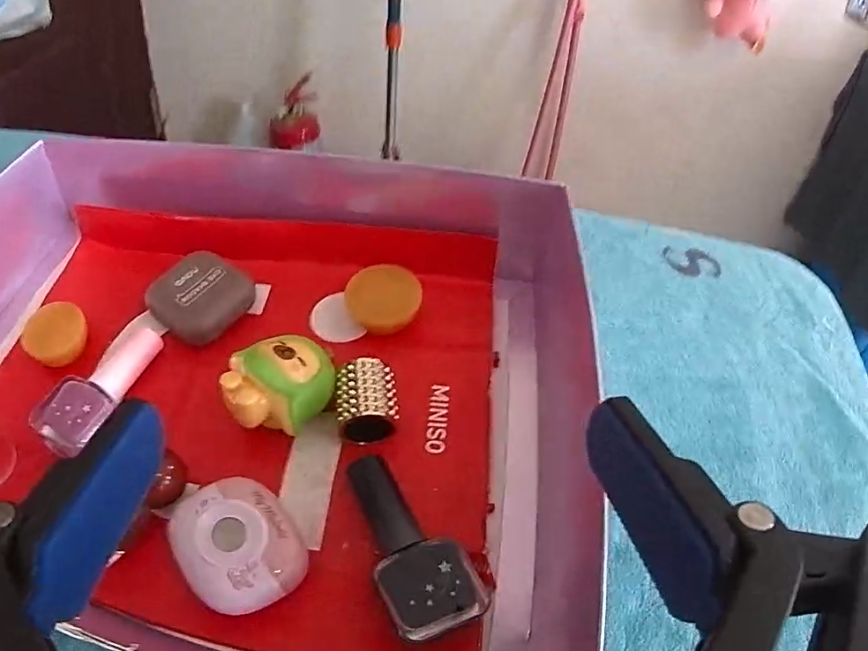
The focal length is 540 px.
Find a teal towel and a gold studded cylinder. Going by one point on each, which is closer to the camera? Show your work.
Teal towel: at (732, 348), depth: about 25.4 cm
Gold studded cylinder: at (364, 392), depth: about 21.0 cm
Comparison: 21.0 < 25.4
Closer to the camera: gold studded cylinder
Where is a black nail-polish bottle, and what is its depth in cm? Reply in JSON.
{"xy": [428, 584], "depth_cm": 15.5}
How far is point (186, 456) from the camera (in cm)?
21.1
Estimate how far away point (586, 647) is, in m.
0.107
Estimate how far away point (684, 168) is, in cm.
117.9
